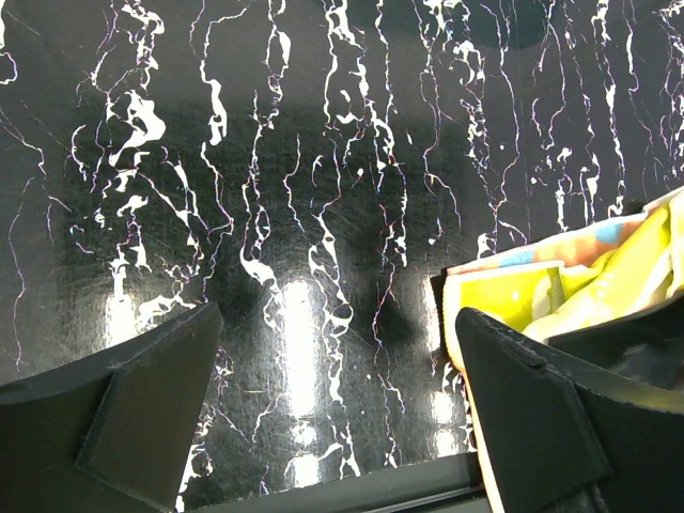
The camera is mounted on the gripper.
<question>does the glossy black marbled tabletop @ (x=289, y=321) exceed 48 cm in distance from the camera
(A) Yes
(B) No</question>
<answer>(B) No</answer>
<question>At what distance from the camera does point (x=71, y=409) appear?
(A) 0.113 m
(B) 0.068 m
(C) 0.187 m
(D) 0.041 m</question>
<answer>(B) 0.068 m</answer>
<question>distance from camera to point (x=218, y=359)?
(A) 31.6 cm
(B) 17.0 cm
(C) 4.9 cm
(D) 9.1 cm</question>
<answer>(A) 31.6 cm</answer>
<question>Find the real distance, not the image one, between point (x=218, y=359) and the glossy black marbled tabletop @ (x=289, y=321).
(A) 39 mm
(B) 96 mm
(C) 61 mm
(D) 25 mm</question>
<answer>(C) 61 mm</answer>
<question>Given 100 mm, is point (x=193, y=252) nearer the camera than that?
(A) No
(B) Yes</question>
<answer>(A) No</answer>
